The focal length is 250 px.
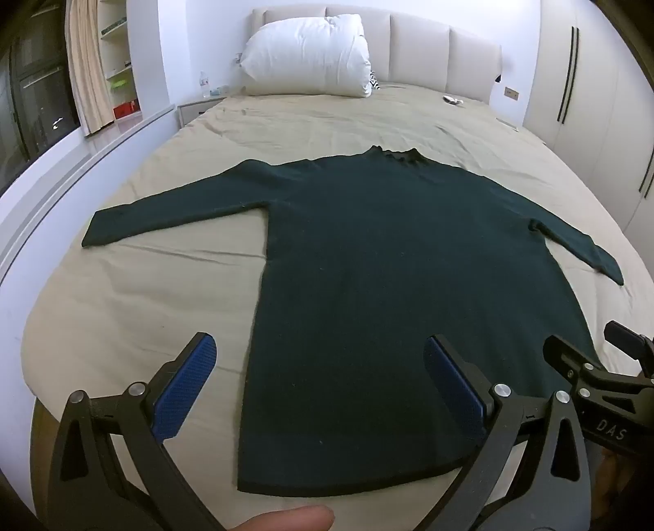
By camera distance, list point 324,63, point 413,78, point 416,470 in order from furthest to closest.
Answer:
point 413,78
point 324,63
point 416,470

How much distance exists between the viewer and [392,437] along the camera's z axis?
0.595 ft

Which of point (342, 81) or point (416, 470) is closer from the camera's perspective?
point (416, 470)

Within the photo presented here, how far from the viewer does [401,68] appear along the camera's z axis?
4.711ft

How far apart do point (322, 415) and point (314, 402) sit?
1.5cm

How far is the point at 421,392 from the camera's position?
0.692 feet

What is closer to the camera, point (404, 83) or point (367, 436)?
point (367, 436)

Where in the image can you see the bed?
(123, 319)

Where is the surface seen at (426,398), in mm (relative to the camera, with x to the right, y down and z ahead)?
(101, 127, 205)

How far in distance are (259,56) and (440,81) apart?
1.463 metres

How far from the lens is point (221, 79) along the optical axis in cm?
162.5

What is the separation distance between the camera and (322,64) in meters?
0.929

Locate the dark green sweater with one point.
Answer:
(393, 253)

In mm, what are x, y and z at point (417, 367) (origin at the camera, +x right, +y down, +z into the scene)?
(97, 102, 231)

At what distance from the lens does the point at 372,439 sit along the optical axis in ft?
0.596

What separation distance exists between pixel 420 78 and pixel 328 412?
2.225 meters

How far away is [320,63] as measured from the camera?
3.046 ft

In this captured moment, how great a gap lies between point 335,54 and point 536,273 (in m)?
1.258

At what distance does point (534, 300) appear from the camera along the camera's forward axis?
273 mm
